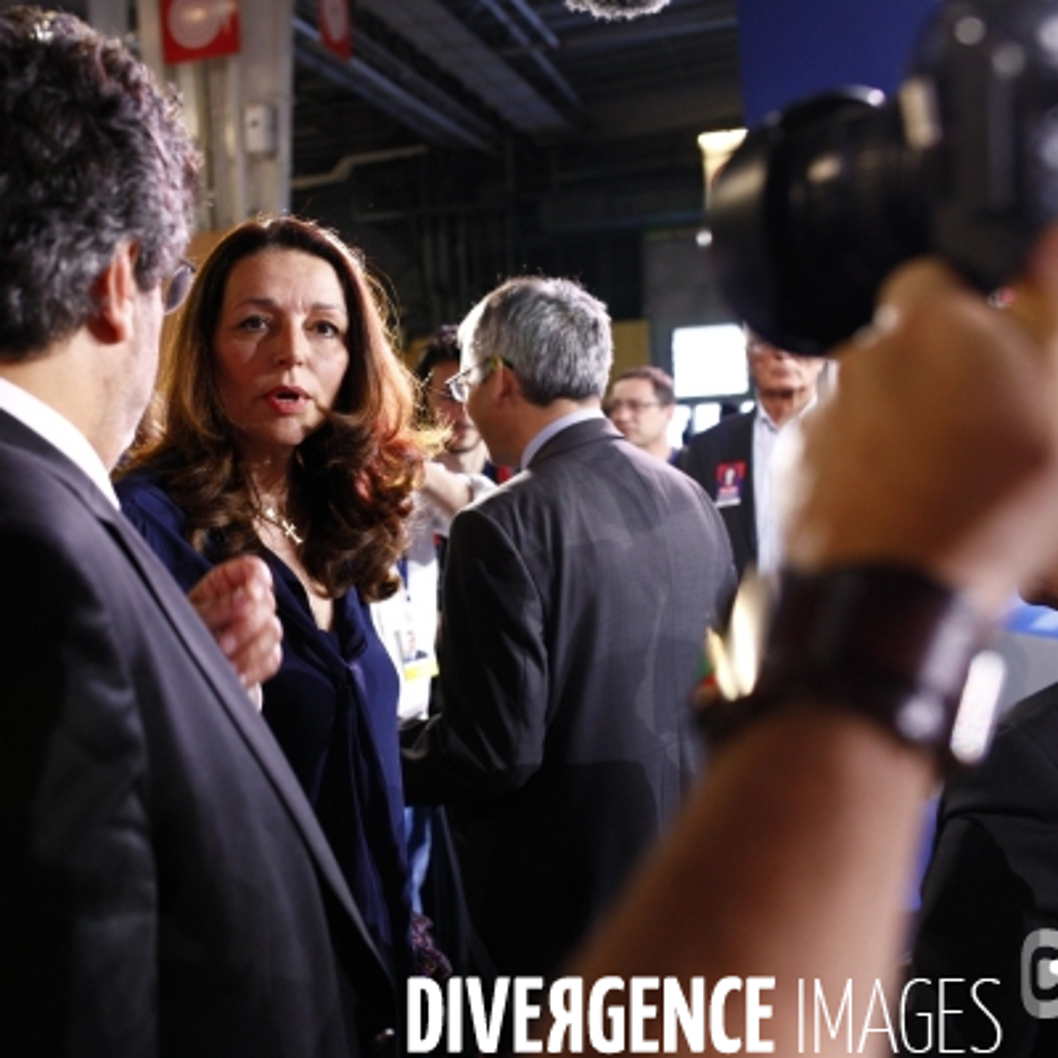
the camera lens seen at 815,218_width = 7.8 cm.
